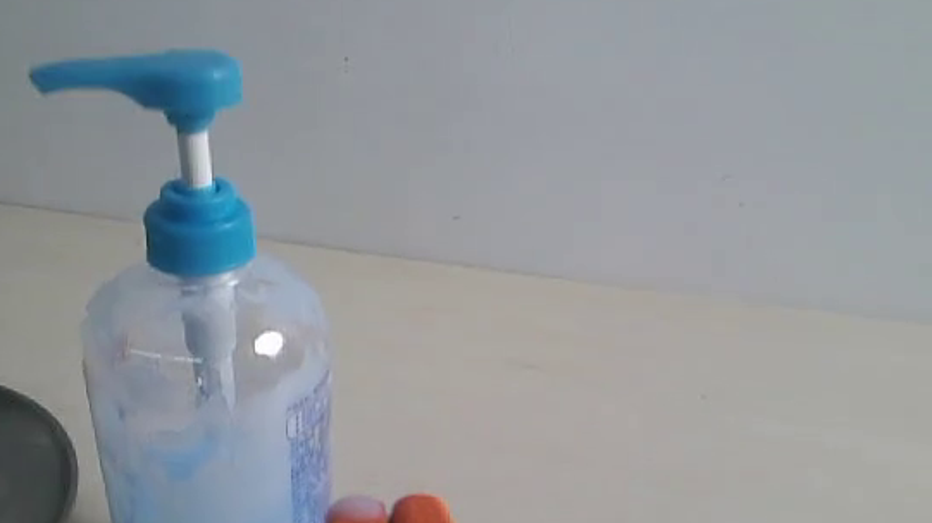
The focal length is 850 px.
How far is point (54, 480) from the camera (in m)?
0.474
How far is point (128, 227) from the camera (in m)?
0.781
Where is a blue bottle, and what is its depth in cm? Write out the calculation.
Pixel: (205, 350)
Endpoints: (87, 390), (327, 347)
Span in the image = √((327 - 87)² + (390 - 347)²) = 244 px
Real span ≈ 8.5 cm
Depth = focal length · real span / span in the image = 850 · 8.5 / 244 = 29.6 cm
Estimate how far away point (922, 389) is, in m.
0.577
